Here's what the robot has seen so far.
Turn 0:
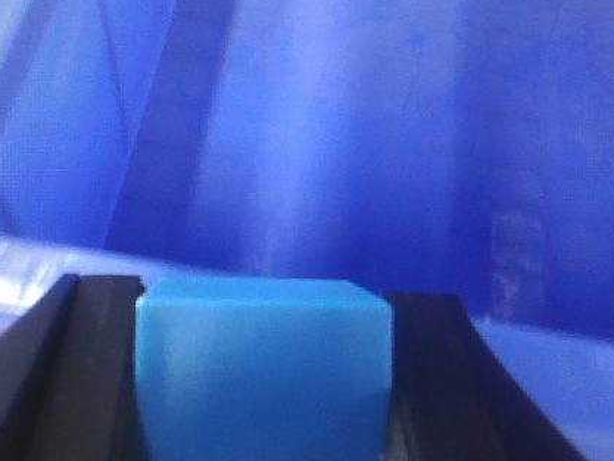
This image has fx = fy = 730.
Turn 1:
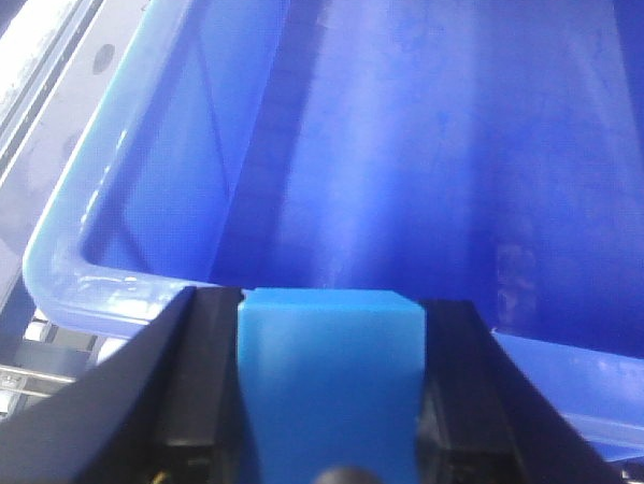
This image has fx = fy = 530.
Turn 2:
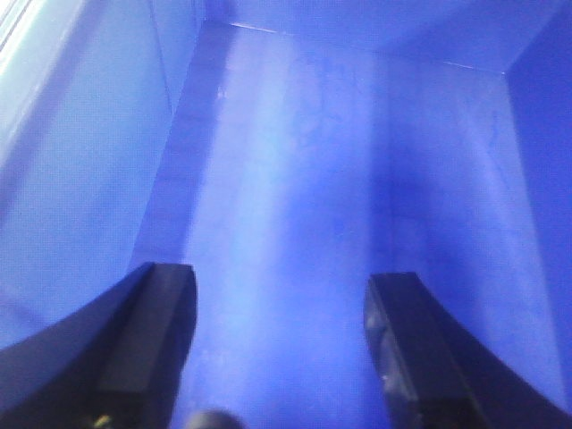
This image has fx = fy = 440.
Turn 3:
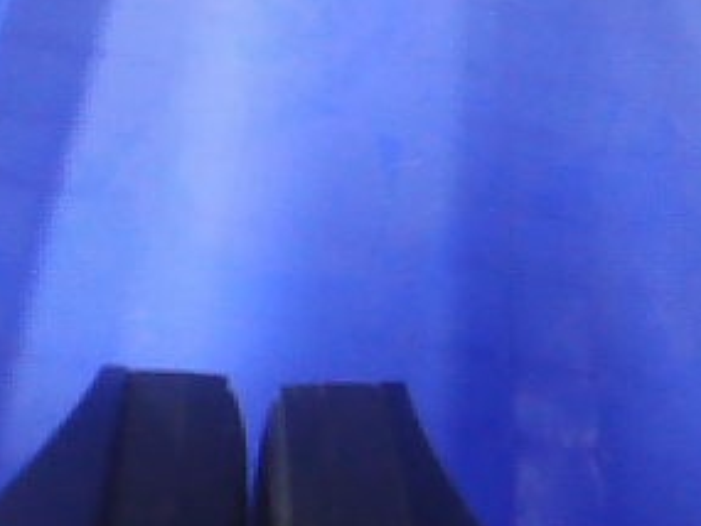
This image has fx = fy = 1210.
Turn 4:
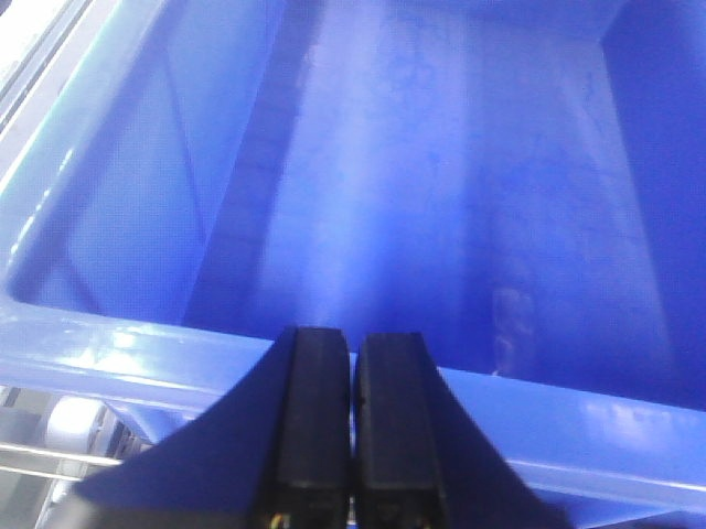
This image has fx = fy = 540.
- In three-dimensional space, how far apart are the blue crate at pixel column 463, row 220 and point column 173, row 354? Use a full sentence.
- As the crow flies, the blue crate at pixel column 463, row 220 to point column 173, row 354 is 28.6 cm.
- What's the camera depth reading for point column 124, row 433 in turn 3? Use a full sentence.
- By my estimate, point column 124, row 433 in turn 3 is 10.4 cm from the camera.
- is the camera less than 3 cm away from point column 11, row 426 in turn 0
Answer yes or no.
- no
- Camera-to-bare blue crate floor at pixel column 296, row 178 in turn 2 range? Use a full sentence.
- The camera is separated from the bare blue crate floor at pixel column 296, row 178 in turn 2 by 36.1 cm.
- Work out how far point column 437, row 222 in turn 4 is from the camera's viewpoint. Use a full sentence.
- The range from the camera to point column 437, row 222 in turn 4 is 38.9 cm.
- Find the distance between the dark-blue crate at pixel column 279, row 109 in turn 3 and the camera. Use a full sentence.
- The range from the camera to the dark-blue crate at pixel column 279, row 109 in turn 3 is 43.6 cm.
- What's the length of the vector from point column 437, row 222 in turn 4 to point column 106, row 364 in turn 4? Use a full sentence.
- A straight line from point column 437, row 222 in turn 4 to point column 106, row 364 in turn 4 would be 28.4 cm long.
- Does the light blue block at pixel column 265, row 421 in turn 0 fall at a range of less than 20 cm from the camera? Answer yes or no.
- yes
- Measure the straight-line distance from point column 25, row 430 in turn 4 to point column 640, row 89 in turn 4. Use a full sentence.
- The direct distance between point column 25, row 430 in turn 4 and point column 640, row 89 in turn 4 works out to 50.2 cm.
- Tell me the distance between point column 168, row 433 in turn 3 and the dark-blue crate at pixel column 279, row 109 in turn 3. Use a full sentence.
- A string stretched from point column 168, row 433 in turn 3 to the dark-blue crate at pixel column 279, row 109 in turn 3 would measure 33.8 cm.
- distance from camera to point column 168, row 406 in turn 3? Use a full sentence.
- Relative to the camera, point column 168, row 406 in turn 3 sits at a depth of 10.9 cm.
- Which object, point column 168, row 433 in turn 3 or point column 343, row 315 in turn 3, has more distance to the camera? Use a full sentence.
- Seen from the camera, of point column 168, row 433 in turn 3 and point column 343, row 315 in turn 3 the further one is point column 343, row 315 in turn 3.
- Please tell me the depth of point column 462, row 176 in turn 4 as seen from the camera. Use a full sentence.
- Point column 462, row 176 in turn 4 sits 41.8 cm from the camera.
